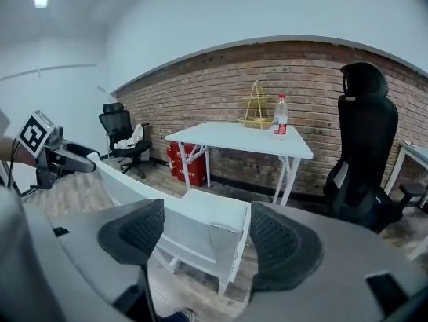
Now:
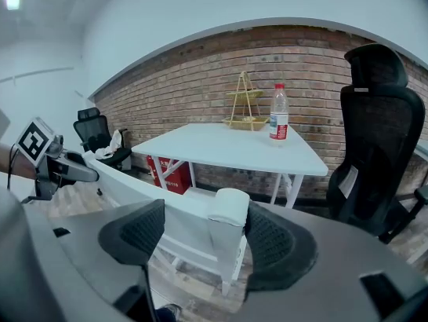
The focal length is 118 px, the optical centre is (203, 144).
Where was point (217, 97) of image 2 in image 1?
[233, 100]
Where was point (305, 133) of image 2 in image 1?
[307, 134]
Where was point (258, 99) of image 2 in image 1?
[268, 103]
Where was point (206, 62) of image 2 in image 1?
[225, 70]
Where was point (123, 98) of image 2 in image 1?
[146, 96]
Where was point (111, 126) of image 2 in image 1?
[133, 121]
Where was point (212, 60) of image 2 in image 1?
[230, 69]
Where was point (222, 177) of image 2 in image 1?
[233, 170]
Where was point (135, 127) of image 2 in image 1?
[156, 122]
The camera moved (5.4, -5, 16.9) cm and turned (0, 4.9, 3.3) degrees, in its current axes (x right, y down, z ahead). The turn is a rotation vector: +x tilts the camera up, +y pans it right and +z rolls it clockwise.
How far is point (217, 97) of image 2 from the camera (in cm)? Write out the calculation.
Same point in image 1: (233, 100)
Lens distortion: small
Corrected for the turn = (233, 100) rotated by (0, -4.9, -3.3) degrees = (220, 99)
Parallax in x = 220 − 217 = 3 px, too small to triangulate
Depth ≈ 87.6 cm
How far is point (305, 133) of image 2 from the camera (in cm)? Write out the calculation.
Same point in image 1: (307, 134)
Lens distortion: too large to triangulate
Depth ≈ 68.2 cm
